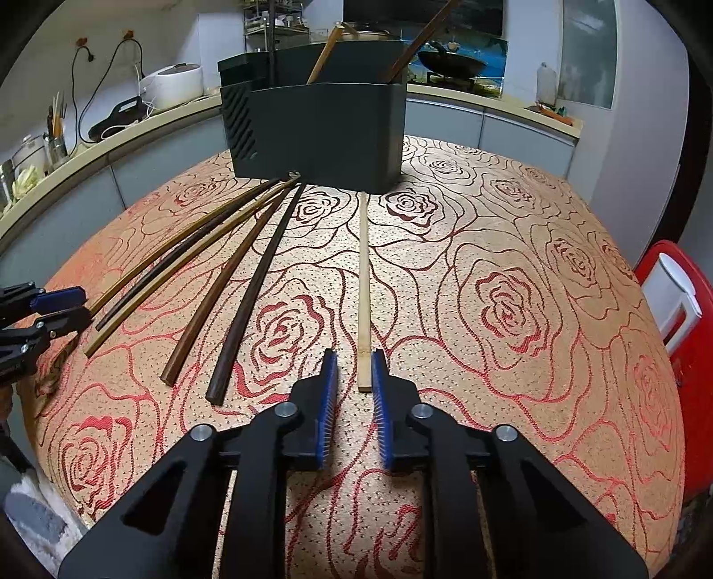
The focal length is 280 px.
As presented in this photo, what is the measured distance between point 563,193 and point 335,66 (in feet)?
1.267

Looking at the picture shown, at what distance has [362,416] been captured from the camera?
0.113 meters

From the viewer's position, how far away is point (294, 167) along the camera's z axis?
0.924ft

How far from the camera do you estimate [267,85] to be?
24.3cm

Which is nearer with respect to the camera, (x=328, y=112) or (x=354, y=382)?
(x=354, y=382)

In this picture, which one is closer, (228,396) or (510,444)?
(510,444)

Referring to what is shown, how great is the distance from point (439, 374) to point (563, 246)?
21.1cm

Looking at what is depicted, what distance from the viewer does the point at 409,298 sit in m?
0.165

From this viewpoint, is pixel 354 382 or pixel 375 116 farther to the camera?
pixel 375 116

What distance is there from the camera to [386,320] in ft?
0.502

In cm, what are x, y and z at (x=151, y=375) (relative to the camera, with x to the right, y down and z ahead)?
(-11.5, 4.8, 12.0)

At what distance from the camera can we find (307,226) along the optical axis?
0.222m

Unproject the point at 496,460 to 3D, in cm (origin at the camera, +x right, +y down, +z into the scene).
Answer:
(3.5, 4.1, 5.1)

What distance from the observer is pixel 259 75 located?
0.227 meters

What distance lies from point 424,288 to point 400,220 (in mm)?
84

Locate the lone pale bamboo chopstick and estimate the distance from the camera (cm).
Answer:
(363,285), 17.2 cm

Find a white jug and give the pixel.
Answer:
(678, 303)

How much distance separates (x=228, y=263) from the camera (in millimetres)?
181

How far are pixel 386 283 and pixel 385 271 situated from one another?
12mm
